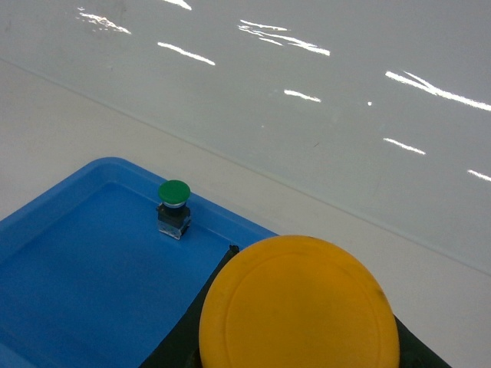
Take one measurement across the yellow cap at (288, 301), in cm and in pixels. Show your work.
Actual size ≈ 3.8 cm
Edges: (205, 301), (387, 301)
Apparent size = 387 − 205 = 182 px
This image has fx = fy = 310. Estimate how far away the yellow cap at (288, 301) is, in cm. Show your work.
Depth = focal length × actual size / apparent size = 310 × 3.8 / 182 = 6.5 cm
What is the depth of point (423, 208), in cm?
50.6
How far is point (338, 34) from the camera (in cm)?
46.1
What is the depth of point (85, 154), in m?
0.505
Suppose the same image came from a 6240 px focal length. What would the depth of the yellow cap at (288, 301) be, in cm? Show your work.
Depth = focal length × actual size / apparent size = 6240 × 3.8 / 182 = 130.3 cm
